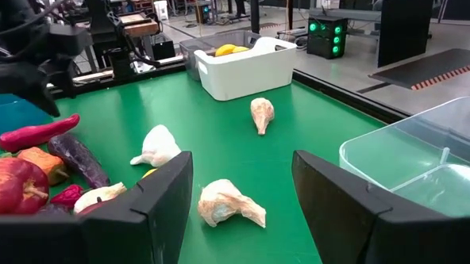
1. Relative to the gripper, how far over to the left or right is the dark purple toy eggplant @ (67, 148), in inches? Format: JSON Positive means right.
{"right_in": -8.5}
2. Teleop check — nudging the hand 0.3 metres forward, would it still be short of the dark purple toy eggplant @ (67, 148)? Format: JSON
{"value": false}
